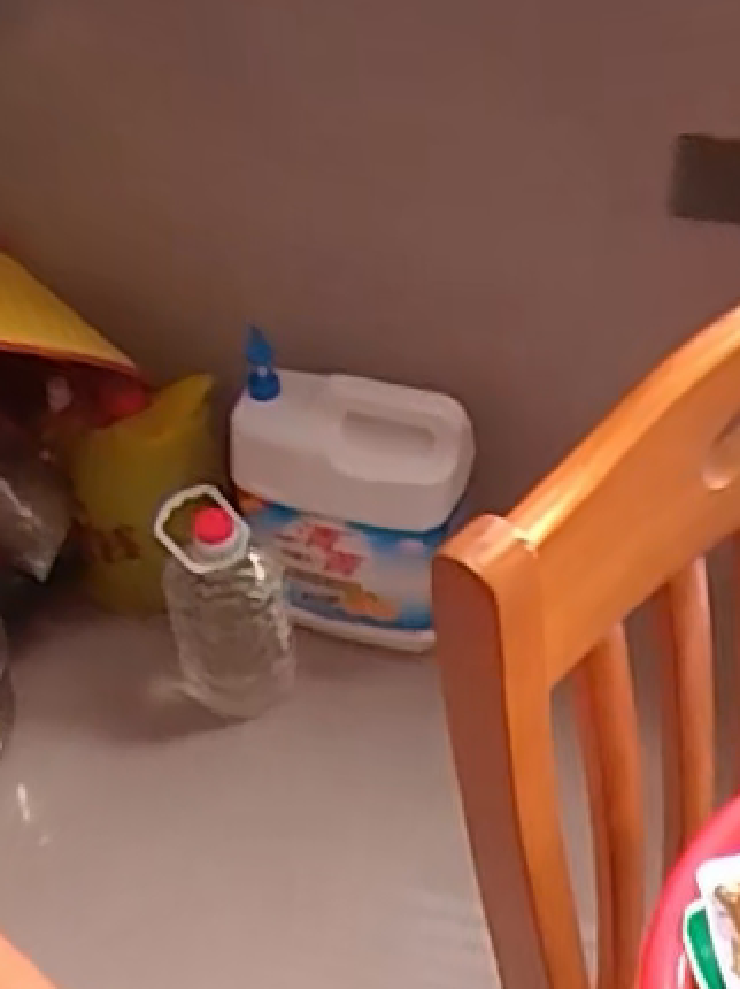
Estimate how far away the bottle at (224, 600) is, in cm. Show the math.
Edge pixels: (206, 482), (245, 718)
True span ≈ 27.2 cm
Span in the image = √((245 - 206)² + (718 - 482)²) = 239 px
Focal length ≈ 1290 px
Depth = focal length · true span / span in the image = 1290 · 27.2 / 239 = 146.8 cm
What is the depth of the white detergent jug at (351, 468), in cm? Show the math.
Edge pixels: (365, 377), (307, 628)
True span ≈ 29.4 cm
Span in the image = √((365 - 307)² + (628 - 377)²) = 258 px
Depth = focal length · true span / span in the image = 1290 · 29.4 / 258 = 147.0 cm
